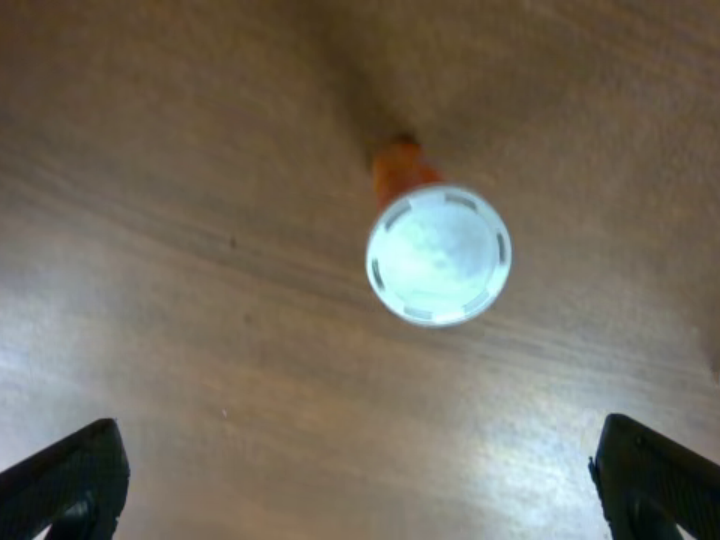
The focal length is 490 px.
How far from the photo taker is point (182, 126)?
0.240 meters

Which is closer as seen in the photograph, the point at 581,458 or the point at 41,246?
the point at 41,246

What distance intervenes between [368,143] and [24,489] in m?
0.203

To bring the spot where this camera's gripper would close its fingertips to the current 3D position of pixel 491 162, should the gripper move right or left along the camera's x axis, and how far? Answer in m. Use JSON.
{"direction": "right", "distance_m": 0.066}

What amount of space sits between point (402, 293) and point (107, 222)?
0.658 ft

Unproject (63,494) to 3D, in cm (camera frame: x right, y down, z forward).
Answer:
(-4.7, 3.5, 7.6)

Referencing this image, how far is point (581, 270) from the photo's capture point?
262 millimetres

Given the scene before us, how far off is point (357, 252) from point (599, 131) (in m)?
0.135

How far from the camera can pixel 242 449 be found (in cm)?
30.5

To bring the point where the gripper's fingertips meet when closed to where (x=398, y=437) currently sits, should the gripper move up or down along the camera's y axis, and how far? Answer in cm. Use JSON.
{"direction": "down", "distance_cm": 7.0}

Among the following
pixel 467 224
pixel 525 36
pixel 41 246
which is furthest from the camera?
pixel 41 246

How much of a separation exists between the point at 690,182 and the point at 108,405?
350 mm

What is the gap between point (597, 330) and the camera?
27.4cm

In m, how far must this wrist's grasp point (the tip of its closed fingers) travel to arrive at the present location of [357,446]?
0.222

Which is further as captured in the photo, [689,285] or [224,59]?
[689,285]

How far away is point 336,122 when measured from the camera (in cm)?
23.8

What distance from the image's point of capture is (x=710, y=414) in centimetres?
29.2

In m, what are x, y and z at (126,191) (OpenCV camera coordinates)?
(-0.120, -0.040, 0.251)

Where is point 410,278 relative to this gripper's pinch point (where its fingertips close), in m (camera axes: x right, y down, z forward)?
(0.012, -0.032, 0.022)

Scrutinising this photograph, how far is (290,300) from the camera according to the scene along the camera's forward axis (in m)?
0.270

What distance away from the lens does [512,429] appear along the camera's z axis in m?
0.297

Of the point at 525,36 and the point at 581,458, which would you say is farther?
the point at 581,458

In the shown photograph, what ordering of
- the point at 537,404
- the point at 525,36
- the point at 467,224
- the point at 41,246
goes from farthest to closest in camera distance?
1. the point at 537,404
2. the point at 41,246
3. the point at 525,36
4. the point at 467,224

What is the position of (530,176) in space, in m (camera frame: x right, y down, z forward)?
(0.086, -0.047, 0.245)

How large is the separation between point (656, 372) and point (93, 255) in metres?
0.326

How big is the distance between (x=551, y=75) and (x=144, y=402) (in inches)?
11.34

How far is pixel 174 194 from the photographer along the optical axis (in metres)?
0.251
